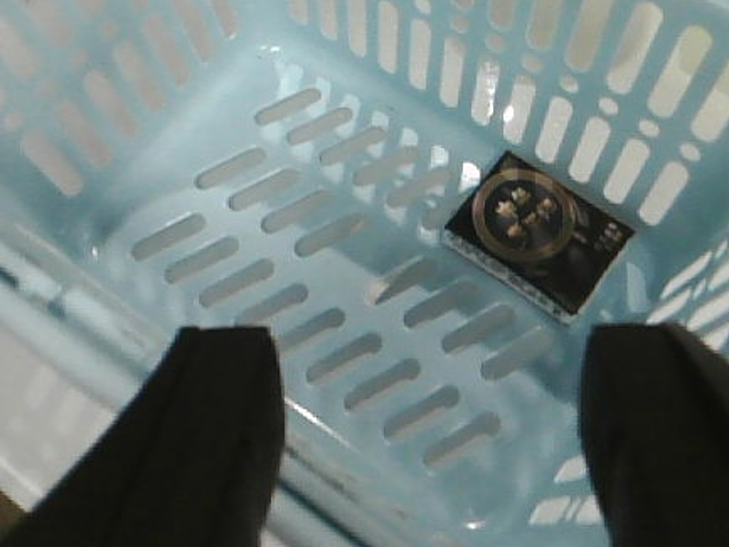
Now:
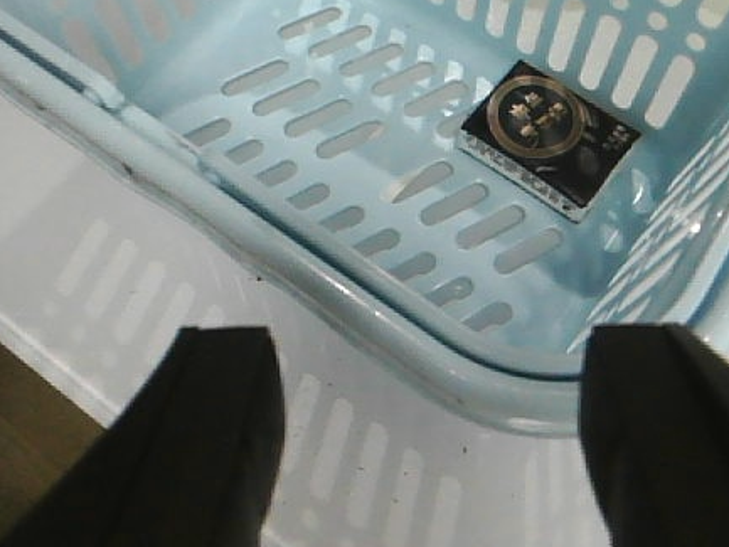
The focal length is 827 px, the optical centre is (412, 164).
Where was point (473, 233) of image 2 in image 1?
[460, 336]
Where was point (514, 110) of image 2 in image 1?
[500, 208]
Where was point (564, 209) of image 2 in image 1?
[555, 313]
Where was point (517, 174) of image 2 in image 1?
[505, 275]
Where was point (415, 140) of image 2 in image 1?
[398, 234]
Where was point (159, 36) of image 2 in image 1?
[128, 132]
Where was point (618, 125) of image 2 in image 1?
[610, 222]
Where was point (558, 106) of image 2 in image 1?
[546, 203]
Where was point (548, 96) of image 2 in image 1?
[536, 192]
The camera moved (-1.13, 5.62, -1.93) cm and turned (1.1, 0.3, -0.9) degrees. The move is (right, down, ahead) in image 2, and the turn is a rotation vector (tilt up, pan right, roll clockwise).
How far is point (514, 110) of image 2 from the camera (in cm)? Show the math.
Same point in image 1: (500, 208)
Lens distortion: small
With the camera's turn undone = (500, 208) rotated by (-1.1, -0.3, 0.9) degrees = (495, 225)
Disparity in y = 225 − 110 = 115 px
Pixels from centre = 225 − 164 = 61 px
Depth = (focal length × move down − pixels from centre × move ahead) / disparity = (827 × 5.62 − 61 × (-1.93)) / 115 = (4647.74 − (-117.73)) / 115 = 4765.47 / 115 = 41.4 cm
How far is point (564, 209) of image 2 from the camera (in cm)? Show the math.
Same point in image 1: (555, 313)
Lens distortion: small
With the camera's turn undone = (555, 313) rotated by (-1.1, -0.3, 0.9) degrees = (549, 332)
Disparity in y = 332 − 209 = 123 px
Pixels from centre = 332 − 164 = 168 px
Depth = (focal length × move down − pixels from centre × move ahead) / disparity = (827 × 5.62 − 168 × (-1.93)) / 123 = (4647.74 − (-324.24)) / 123 = 4971.98 / 123 = 40.4 cm
